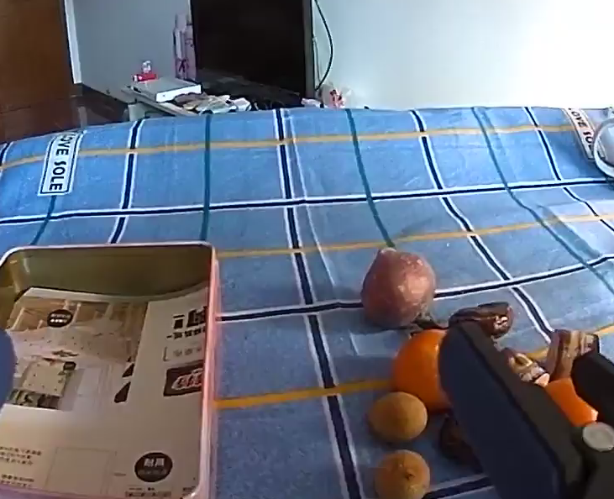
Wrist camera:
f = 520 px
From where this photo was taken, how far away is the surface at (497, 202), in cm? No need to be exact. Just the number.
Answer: 49
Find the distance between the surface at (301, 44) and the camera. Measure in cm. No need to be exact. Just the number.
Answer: 165
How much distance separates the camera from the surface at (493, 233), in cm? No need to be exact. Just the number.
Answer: 44
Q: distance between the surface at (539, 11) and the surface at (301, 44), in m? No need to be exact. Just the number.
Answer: 0.82
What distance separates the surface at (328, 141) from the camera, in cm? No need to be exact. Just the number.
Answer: 52
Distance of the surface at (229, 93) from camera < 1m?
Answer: no
